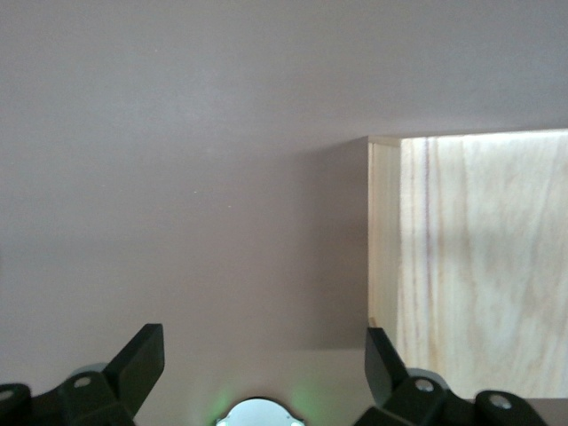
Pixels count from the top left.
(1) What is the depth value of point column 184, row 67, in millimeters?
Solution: 573 mm
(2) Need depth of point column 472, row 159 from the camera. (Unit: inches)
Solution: 14.9 in
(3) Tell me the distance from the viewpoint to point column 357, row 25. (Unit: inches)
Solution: 21.5 in
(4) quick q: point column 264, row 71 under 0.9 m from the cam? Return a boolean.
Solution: true
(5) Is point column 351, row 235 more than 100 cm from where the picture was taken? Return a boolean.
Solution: false
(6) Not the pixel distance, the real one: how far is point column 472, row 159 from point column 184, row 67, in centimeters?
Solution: 46.4 cm
